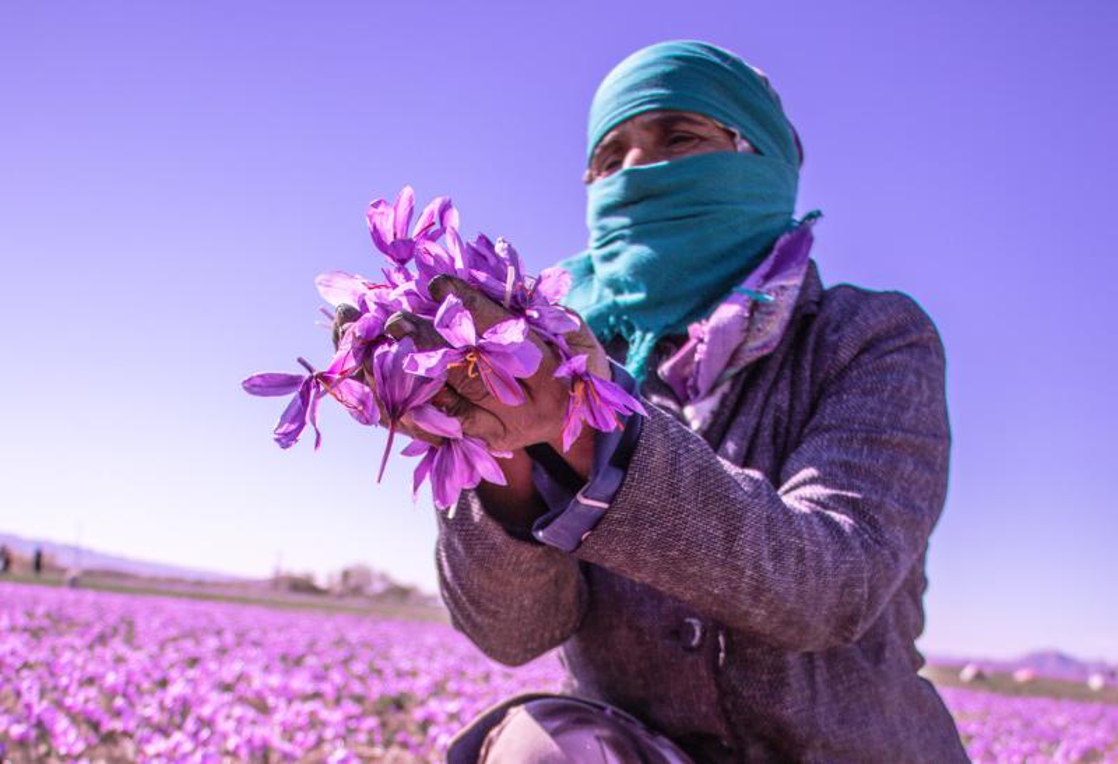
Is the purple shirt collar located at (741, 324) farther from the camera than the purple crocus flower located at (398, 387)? yes
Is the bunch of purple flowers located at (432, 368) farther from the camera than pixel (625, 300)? no
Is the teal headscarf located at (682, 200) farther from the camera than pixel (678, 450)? yes
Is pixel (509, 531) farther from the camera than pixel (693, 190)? no
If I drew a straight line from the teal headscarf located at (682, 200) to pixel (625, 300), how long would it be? 0.12 meters
